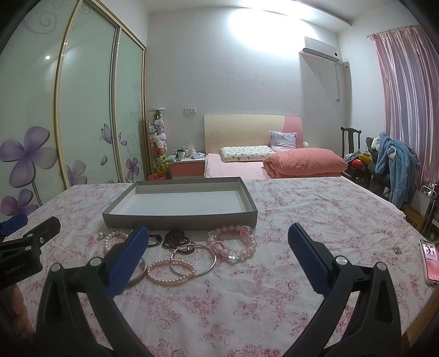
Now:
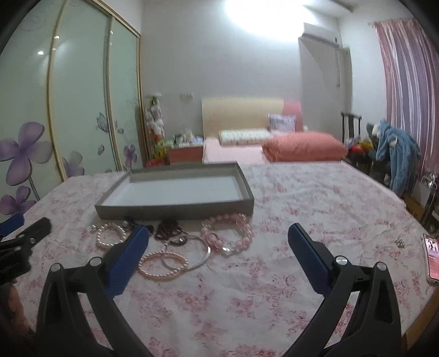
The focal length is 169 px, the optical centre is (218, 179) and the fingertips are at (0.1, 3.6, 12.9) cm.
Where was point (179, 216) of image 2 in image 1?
[186, 227]
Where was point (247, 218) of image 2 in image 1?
[251, 229]
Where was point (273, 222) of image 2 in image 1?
[275, 233]
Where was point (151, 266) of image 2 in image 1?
[159, 272]
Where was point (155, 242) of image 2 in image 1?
[163, 250]
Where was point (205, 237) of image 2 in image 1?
[212, 246]
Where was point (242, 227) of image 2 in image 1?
[246, 238]
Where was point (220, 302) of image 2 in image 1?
[226, 305]
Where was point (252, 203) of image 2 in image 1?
[255, 215]
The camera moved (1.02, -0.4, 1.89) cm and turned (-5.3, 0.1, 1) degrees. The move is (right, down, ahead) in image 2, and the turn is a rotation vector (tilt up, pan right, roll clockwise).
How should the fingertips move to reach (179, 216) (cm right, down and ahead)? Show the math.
Same point in image 1: (186, 227)
Lens distortion: small
Without the rotation = (186, 227) rotated by (5.3, -0.1, -1) degrees = (187, 211)
Shift in x = 187 - 179 = 8 px, too small to triangulate
Estimated depth ≈ 29.2 cm
Right of the camera ≈ -6.9 cm
Down from the camera ≈ 6.7 cm
Offset = (right, down, depth) - fingertips = (-6.9, 6.7, 29.2) - (0.1, 3.6, 12.9) = (-7.0, 3.1, 16.3) cm
Between the fingers? no
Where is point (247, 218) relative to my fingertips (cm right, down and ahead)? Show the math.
Same point in image 1: (251, 229)
Lens distortion: small
Without the rotation = (251, 229) rotated by (5.3, -0.1, -1) degrees = (251, 212)
Shift in y = 212 - 218 = -6 px, too small to triangulate
Estimated depth ≈ 29.1 cm
Right of the camera ≈ 5.1 cm
Down from the camera ≈ 7.0 cm
Offset = (right, down, depth) - fingertips = (5.1, 7.0, 29.1) - (0.1, 3.6, 12.9) = (5.0, 3.4, 16.2) cm
Between the fingers? no
